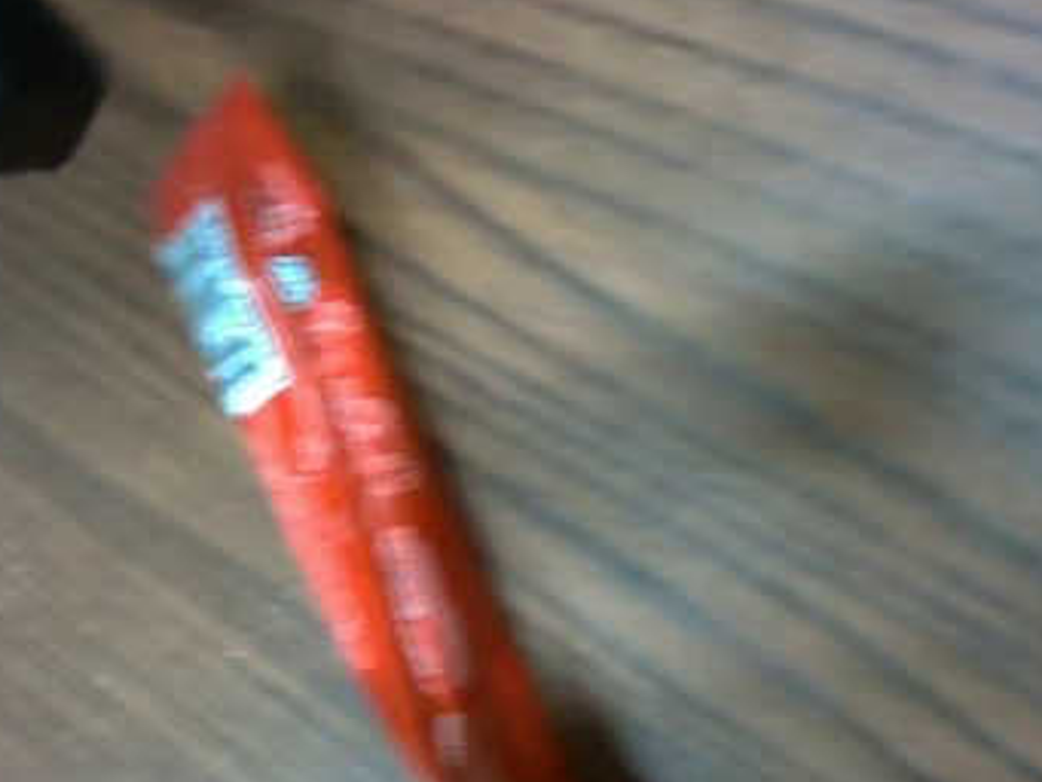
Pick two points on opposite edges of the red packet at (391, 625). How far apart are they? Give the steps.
Physical span ≈ 2.3 cm
Endpoints: (339, 653), (483, 577)
Apparent span = √((483 - 339)² + (653 - 577)²) = 163 px
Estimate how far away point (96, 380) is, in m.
0.169
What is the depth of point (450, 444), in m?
0.149
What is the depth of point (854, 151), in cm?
12.7
